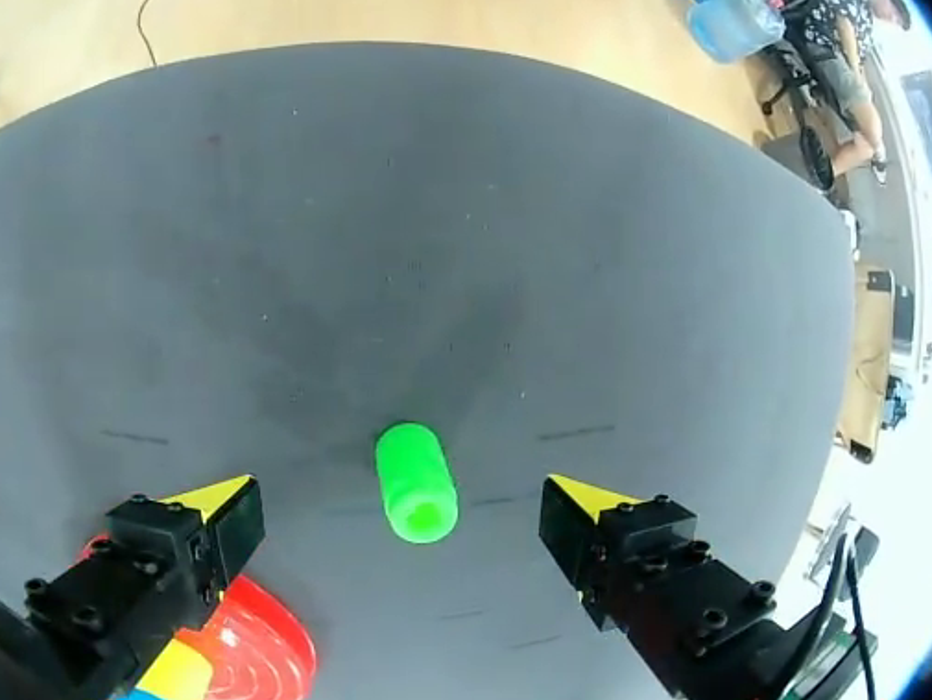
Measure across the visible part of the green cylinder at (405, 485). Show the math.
Actual span ≈ 2.3 cm
Opposite edges: (382, 491), (449, 475)
Apparent span = √((449 − 382)² + (491 − 475)²) = 69 px
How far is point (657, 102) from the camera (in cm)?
15.8
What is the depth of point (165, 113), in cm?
13.3
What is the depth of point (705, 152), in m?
0.165
